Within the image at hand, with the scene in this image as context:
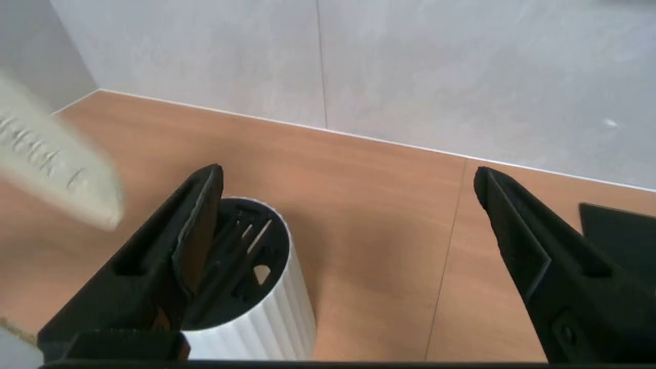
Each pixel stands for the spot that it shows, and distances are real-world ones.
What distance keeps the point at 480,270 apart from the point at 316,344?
10.78 inches

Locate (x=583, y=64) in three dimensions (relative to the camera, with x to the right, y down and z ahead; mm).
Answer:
(401, -187, 512)

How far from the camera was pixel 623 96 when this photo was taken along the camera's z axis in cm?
52.0

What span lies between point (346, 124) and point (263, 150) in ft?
0.67

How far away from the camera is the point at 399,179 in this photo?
681 millimetres

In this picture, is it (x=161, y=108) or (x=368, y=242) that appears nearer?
(x=368, y=242)

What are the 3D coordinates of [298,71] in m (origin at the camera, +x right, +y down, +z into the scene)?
(-0.058, -0.244, 0.721)

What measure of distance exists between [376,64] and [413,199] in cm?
26.9

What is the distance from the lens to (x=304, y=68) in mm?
709

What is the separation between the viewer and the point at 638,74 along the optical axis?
1.625 feet

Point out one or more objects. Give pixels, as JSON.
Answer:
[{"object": "blade", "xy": [56, 149]}]

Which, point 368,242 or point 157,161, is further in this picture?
point 157,161

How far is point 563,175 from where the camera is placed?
2.125ft

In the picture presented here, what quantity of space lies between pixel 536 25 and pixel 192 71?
0.74 m

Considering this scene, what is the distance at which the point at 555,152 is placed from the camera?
0.62 metres

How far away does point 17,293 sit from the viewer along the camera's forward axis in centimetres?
53.3

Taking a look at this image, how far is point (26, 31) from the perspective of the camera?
852 mm
